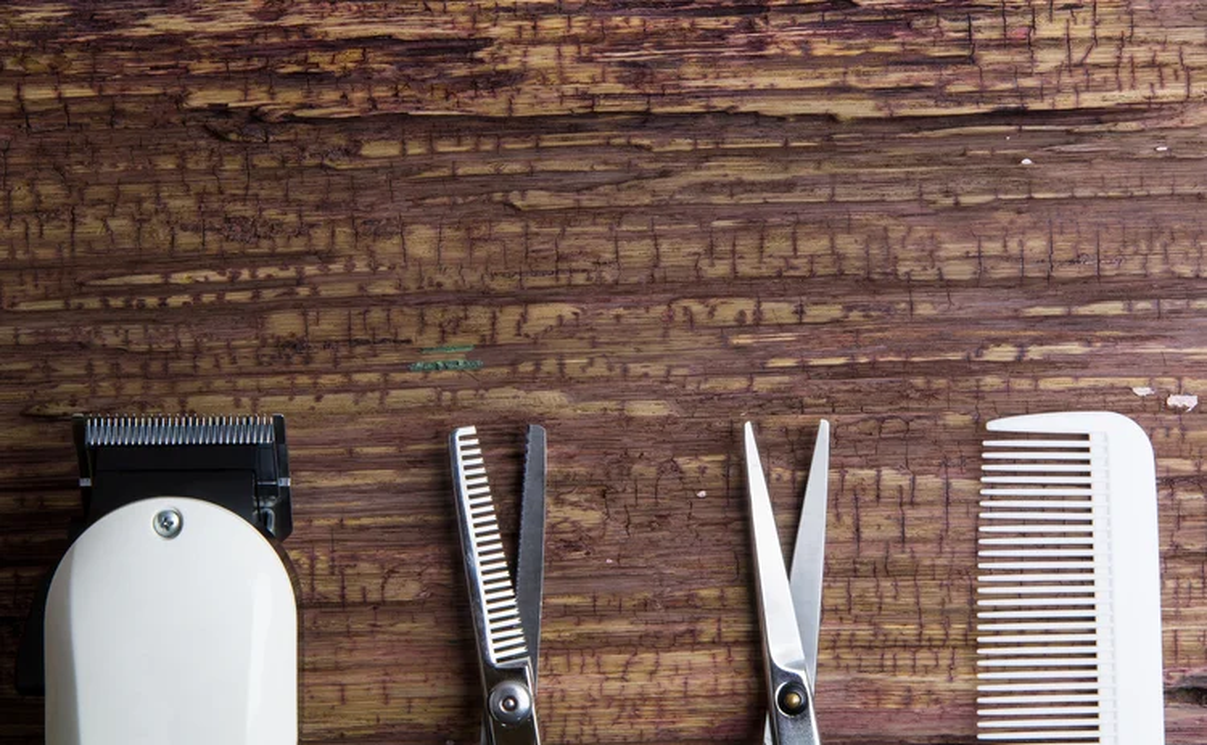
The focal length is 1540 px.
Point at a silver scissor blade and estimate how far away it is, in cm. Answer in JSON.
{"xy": [811, 552], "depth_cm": 37.1}
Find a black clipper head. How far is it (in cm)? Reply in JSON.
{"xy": [187, 465], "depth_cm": 34.9}
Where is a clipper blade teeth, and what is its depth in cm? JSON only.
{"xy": [177, 430], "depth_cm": 35.3}
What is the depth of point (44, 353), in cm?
37.7
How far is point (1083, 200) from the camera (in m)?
0.378
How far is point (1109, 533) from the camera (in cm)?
36.9
